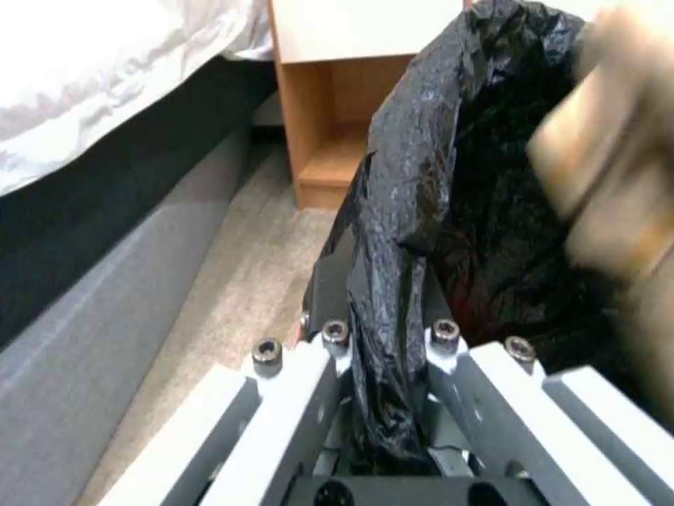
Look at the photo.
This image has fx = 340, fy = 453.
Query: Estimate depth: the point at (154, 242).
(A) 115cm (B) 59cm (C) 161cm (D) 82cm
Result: (B) 59cm
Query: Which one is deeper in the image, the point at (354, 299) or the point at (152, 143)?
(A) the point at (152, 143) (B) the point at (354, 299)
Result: (A) the point at (152, 143)
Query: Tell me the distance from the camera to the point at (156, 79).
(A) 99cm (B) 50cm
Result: (B) 50cm
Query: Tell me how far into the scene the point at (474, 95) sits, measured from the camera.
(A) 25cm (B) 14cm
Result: (B) 14cm
